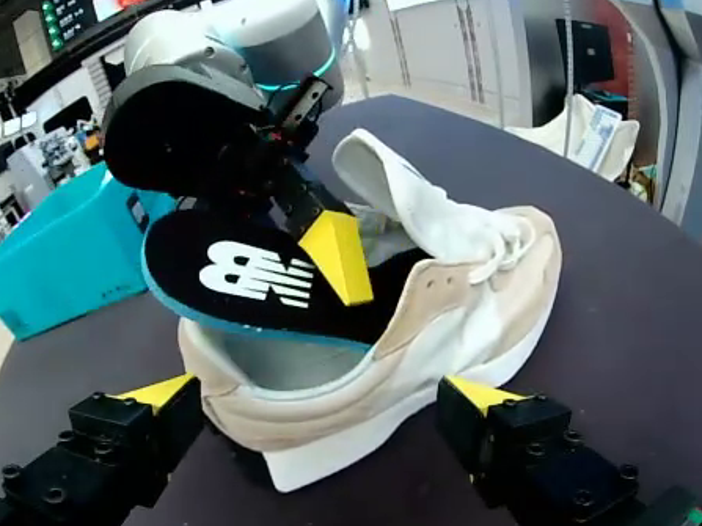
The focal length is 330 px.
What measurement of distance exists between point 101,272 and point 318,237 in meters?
0.355

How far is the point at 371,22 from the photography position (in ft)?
15.040

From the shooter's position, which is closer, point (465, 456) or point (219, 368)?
point (465, 456)

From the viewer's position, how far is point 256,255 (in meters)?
0.131

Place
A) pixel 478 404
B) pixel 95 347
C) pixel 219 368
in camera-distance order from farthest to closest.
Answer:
pixel 95 347, pixel 219 368, pixel 478 404

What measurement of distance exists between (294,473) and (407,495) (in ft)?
0.221

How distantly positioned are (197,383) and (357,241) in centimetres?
8.8

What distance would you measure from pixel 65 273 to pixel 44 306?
0.084 metres

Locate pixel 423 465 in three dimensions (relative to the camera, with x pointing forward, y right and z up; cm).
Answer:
(17.0, 4.6, -12.1)

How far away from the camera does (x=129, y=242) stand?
1.178 ft

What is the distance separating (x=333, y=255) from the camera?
139mm

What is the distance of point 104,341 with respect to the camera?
304 millimetres

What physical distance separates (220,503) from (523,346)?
0.728ft

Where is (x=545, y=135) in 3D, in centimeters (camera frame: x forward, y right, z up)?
(123.5, 89.2, 55.9)

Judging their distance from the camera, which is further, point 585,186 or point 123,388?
point 585,186

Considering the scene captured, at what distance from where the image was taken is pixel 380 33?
4.548 meters

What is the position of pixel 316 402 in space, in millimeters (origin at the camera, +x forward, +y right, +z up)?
(131, -14, -59)

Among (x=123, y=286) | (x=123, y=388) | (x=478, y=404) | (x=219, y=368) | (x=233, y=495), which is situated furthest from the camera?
(x=123, y=286)

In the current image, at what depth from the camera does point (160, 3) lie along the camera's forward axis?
14.831 feet

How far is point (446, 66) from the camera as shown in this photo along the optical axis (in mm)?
3631

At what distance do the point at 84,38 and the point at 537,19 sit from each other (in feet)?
26.572

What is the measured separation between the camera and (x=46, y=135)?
444.5 centimetres

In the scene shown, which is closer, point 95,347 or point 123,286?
point 95,347
